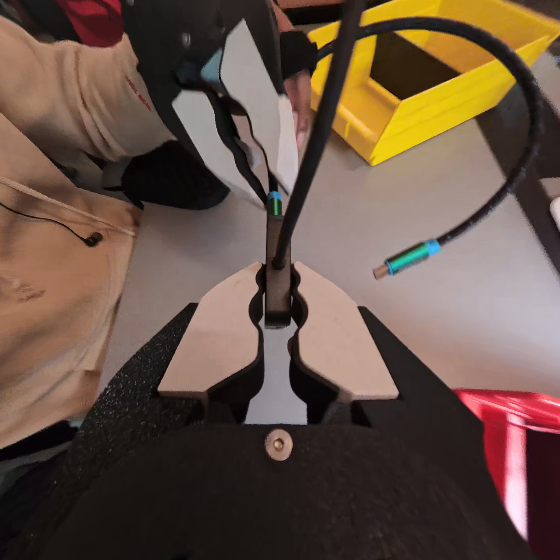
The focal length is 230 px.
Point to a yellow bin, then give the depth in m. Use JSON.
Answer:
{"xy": [424, 100], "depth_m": 0.296}

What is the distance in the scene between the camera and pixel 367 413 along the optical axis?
0.059 m

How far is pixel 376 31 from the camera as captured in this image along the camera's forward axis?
0.145m

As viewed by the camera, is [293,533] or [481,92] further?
[481,92]

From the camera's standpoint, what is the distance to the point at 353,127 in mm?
348

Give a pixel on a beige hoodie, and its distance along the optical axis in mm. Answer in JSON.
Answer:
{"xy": [60, 242], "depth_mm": 294}

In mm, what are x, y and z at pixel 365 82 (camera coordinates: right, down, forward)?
(167, -384, 456)

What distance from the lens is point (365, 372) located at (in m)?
0.069

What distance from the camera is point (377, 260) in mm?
315

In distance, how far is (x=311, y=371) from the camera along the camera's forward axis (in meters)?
0.069

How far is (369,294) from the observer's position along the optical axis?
297 mm

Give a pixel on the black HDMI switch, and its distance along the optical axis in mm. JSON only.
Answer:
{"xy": [277, 291], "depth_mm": 114}

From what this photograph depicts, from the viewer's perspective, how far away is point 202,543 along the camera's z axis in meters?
0.038

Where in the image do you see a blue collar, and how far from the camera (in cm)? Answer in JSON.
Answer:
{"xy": [274, 195], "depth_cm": 15.7}

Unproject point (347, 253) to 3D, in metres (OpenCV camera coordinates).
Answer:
(0.092, -0.036, 0.322)

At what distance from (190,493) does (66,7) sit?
100.8 cm

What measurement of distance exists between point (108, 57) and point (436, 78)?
44.4 centimetres

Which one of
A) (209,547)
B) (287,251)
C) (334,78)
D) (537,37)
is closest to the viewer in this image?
(209,547)

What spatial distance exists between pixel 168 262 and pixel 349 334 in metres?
0.313

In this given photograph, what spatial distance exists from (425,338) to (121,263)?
1.326 feet

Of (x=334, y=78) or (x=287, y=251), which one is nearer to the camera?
(x=334, y=78)
